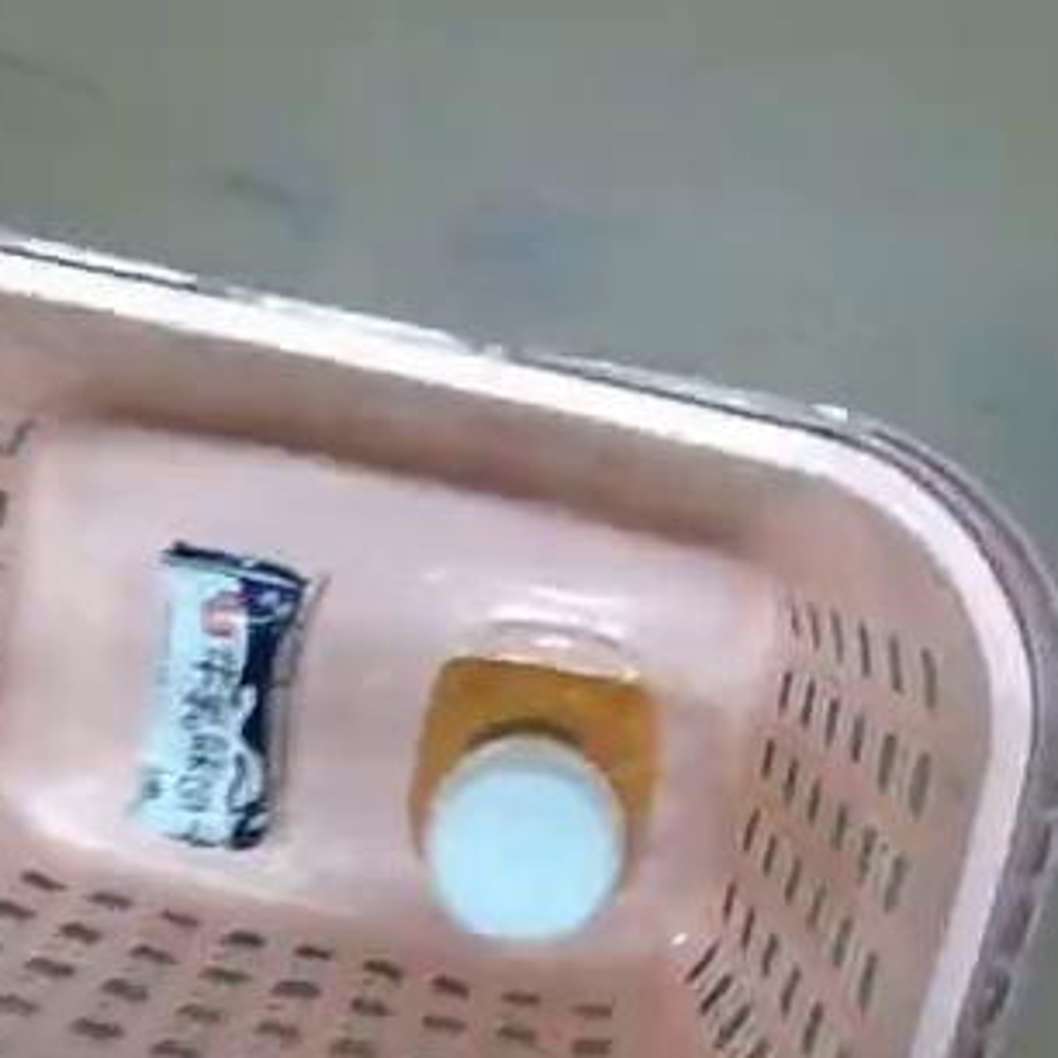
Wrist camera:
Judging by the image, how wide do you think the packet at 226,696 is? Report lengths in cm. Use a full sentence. A grasp on the packet at 226,696 requires a jaw opening of about 4 cm.
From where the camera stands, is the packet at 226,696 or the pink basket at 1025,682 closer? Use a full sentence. Of the two, the packet at 226,696 and the pink basket at 1025,682, the one nearest the camera is the pink basket.
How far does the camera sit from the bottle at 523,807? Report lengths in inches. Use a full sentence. In camera coordinates, the bottle at 523,807 has a depth of 10 in.
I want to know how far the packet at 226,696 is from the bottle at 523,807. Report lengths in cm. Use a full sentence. The 3D distance between the packet at 226,696 and the bottle at 523,807 comes to 17 cm.
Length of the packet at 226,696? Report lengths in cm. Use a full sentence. The real-world length of the packet at 226,696 comes to approximately 9 cm.
